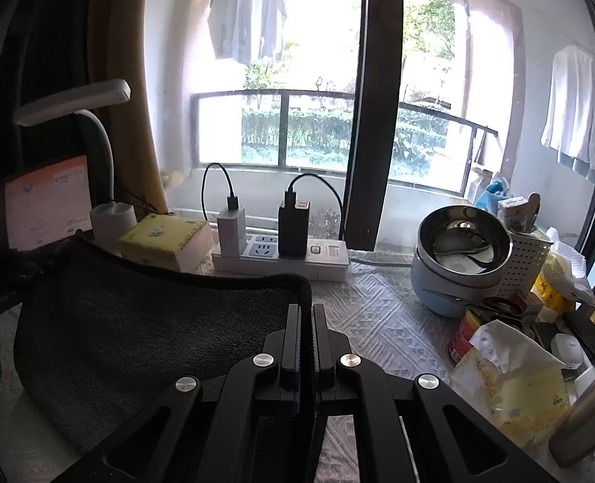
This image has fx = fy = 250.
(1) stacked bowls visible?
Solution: yes
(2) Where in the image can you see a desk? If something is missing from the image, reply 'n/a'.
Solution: (381, 317)
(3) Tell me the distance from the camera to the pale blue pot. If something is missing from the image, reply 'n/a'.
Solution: 21.8 centimetres
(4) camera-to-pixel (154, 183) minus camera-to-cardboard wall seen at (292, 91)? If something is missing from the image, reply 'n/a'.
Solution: n/a
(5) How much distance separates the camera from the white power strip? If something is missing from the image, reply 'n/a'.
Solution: 33.4 centimetres
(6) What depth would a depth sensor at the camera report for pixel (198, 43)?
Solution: 41.1 centimetres
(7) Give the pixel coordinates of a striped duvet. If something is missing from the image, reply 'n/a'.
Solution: n/a
